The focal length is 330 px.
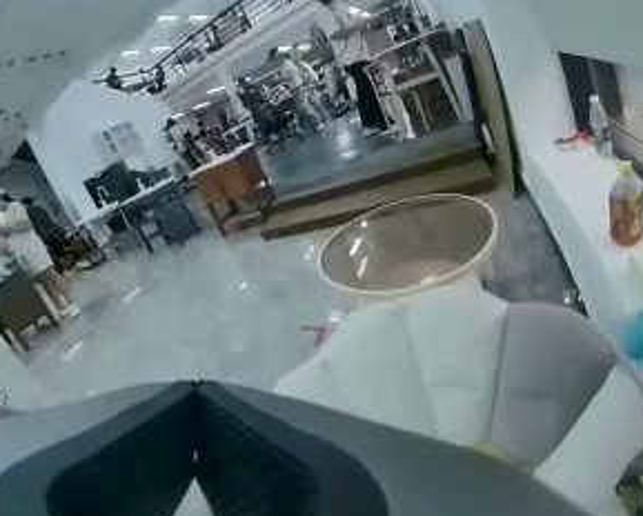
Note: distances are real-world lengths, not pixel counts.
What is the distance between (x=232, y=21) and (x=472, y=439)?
14.725 ft

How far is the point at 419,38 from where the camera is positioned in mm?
2345

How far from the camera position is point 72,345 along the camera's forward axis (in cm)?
234.1

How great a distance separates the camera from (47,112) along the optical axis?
318.0 centimetres

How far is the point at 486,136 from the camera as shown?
242.2cm

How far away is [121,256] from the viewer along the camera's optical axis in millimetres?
4173

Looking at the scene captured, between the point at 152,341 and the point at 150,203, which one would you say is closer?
the point at 152,341

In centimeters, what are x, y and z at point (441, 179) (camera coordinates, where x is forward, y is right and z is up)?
(244.1, 86.9, 53.7)

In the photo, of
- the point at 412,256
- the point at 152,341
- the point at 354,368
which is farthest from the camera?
the point at 152,341

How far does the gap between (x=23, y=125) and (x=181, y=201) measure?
8.966ft

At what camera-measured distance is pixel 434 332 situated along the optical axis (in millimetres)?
857

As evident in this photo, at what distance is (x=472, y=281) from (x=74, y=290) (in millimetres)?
4474

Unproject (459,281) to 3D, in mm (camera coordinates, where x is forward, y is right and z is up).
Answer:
(920, 363, -63)

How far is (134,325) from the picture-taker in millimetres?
2350

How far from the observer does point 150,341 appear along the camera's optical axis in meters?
2.08

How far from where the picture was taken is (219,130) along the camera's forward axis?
12.953 ft

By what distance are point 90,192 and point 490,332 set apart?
463.3cm

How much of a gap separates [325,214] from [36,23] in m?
3.35

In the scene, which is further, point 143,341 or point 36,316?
point 36,316

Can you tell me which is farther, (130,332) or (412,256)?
(130,332)

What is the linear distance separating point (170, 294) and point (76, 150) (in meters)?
2.75

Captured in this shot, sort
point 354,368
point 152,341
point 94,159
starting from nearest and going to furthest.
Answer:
point 354,368 < point 152,341 < point 94,159

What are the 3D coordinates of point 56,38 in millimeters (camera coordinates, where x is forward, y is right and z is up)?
(2418, -2740, 2452)
